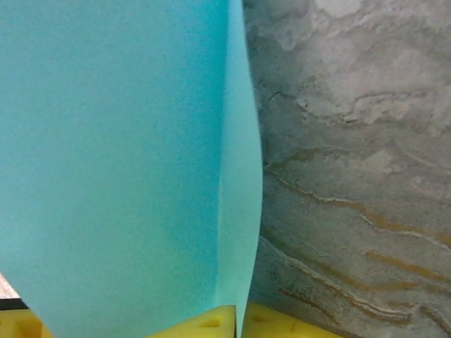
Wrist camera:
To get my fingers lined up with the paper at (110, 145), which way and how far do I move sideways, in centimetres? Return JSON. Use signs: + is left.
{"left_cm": 3.2}
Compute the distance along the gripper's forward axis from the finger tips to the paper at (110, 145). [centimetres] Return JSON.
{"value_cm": 1.2}
